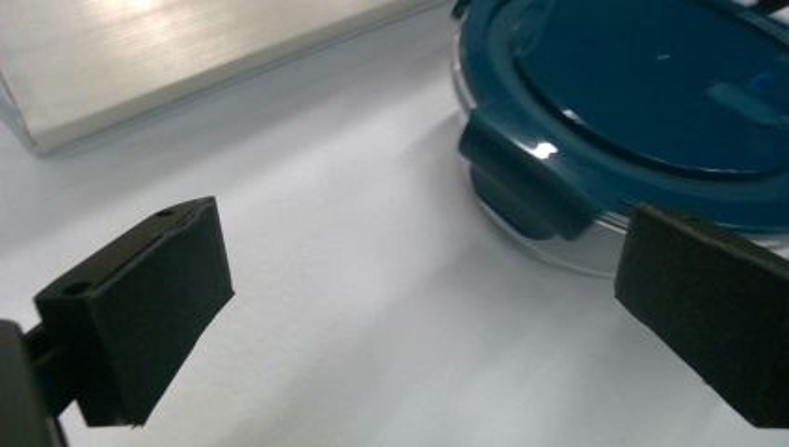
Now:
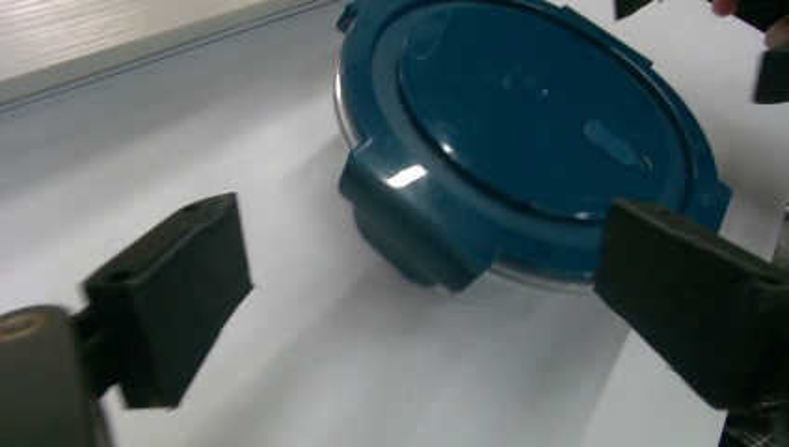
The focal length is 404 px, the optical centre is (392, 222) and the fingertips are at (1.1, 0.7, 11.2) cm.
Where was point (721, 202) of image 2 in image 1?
out of view
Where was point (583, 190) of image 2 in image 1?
[712, 147]
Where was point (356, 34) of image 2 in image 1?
[473, 15]
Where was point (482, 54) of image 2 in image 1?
[600, 24]
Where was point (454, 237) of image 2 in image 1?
[572, 182]
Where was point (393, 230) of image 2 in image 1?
[510, 182]
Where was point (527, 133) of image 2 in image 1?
[648, 93]
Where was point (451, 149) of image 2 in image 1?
[567, 109]
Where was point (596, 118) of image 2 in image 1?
[725, 80]
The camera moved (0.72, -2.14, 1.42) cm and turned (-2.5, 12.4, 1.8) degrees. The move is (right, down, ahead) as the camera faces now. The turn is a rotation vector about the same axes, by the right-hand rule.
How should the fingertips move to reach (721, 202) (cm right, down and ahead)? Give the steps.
Same point in image 1: out of view, so can't triangulate
Depth by eye: about 14.1 cm
Right of the camera = (x - centre x) * depth / focal length = (721 - 392) * 14.1 / 404 = 11.5 cm
Down from the camera = (y - centre y) * depth / focal length = (202 - 222) * 14.1 / 404 = -0.7 cm
Offset = (right, down, depth) - fingertips = (11.5, -0.7, 14.1) - (1.1, 0.7, 11.2) = (10.4, -1.4, 2.9) cm
Between the fingers? no
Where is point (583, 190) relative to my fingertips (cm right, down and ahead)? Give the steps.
Same point in image 1: (712, 147)
Lens distortion: small
Without the rotation = (712, 147) rotated by (2.5, -12.4, -1.8) degrees = (589, 132)
Parallax in y = 132 - 190 = -58 px
Pixels from centre = 132 - 222 = -90 px
Depth = (focal length * move down - pixels from centre * move ahead) / parallax = (404 * (-2.14) - (-90) * 1.42) / (-58) = (-864.56 - (-127.8)) / (-58) = -736.76 / (-58) = 12.7 cm
Right of the camera = (x - centre x) * depth / focal length = (583 - 392) * 12.7 / 404 = 6.0 cm
Down from the camera = (y - centre y) * depth / focal length = (190 - 222) * 12.7 / 404 = -1.0 cm
Offset = (right, down, depth) - fingertips = (6.0, -1.0, 12.7) - (1.1, 0.7, 11.2) = (4.9, -1.7, 1.5) cm
Between the fingers? no
